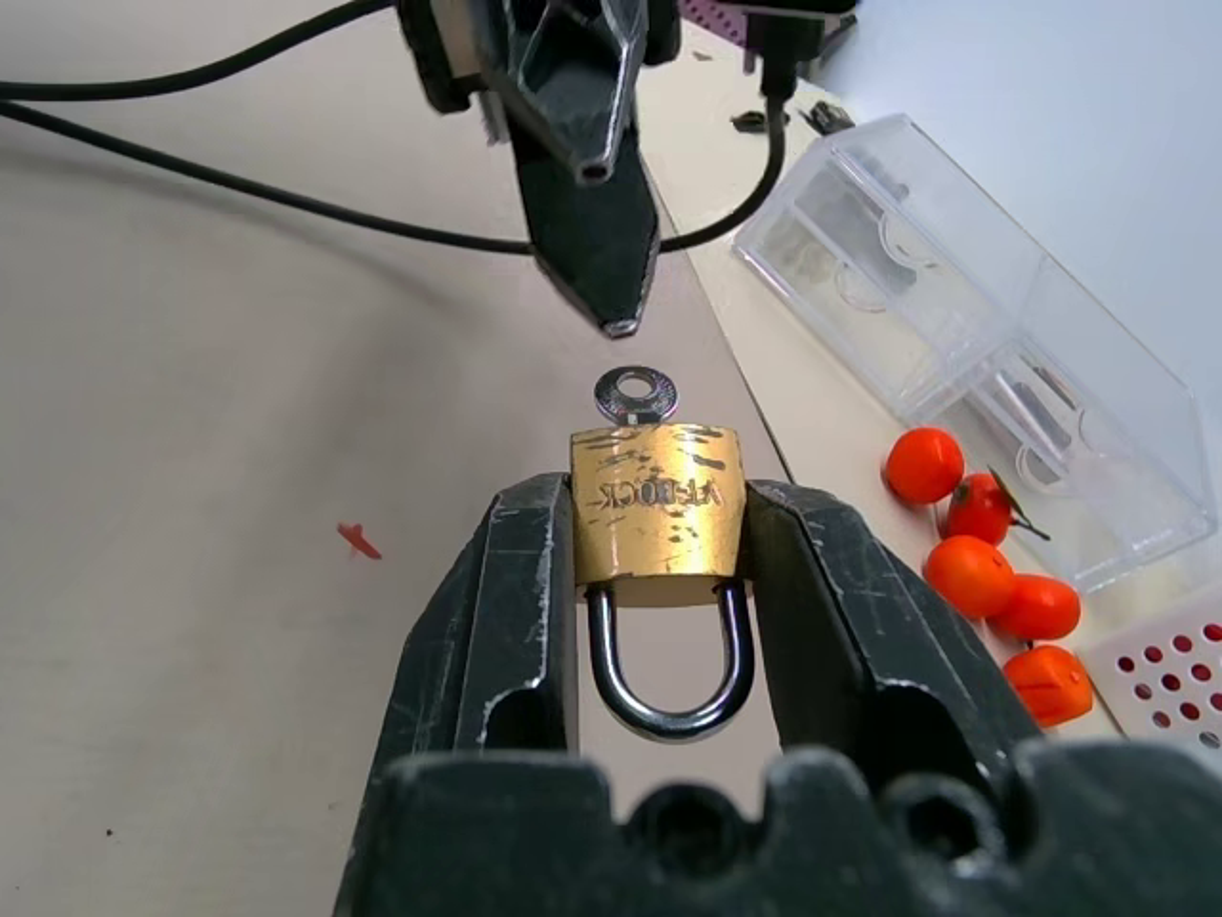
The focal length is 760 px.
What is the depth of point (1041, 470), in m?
0.429
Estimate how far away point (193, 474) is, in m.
0.211
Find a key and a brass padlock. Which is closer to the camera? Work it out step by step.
Key: pixel (634, 396), depth ≈ 11.3 cm
Brass padlock: pixel (657, 516), depth ≈ 9.2 cm
Comparison: 9.2 < 11.3
Closer: brass padlock
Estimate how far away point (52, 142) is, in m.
0.246
